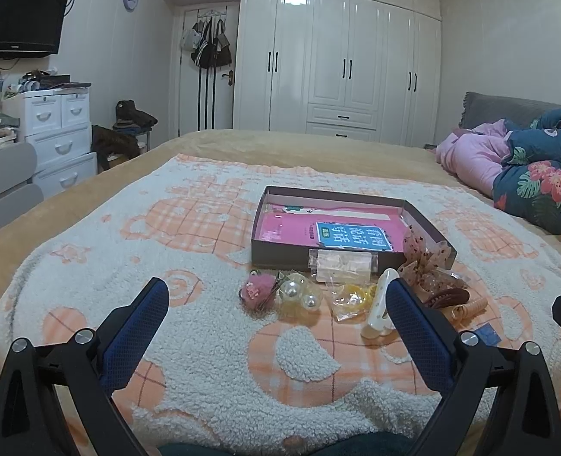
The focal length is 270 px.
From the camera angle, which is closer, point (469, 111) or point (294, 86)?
point (469, 111)

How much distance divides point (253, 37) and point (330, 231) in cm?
273.7

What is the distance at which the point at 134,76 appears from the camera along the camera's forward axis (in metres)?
2.095

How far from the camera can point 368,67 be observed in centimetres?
239.6

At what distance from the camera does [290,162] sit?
0.890 m

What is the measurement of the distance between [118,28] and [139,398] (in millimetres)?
2739

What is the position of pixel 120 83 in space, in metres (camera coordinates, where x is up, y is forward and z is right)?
(1.330, 1.900, -1.517)

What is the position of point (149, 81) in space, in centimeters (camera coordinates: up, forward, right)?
(164.6, 242.8, -149.8)

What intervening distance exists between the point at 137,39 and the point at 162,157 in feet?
7.335

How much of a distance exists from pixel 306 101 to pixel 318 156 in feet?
6.169

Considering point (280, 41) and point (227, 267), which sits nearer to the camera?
point (227, 267)

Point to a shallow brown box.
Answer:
(276,252)

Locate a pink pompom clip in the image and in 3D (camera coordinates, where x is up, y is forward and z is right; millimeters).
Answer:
(255, 293), at (-67, 263, -25)

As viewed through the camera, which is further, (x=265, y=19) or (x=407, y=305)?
(x=265, y=19)

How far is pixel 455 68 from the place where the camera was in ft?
6.710

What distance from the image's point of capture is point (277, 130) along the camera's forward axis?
2736 mm

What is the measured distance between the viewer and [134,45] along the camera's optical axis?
6.273 feet

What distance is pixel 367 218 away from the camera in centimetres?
51.7

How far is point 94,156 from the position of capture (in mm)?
1323

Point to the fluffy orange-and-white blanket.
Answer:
(143, 276)
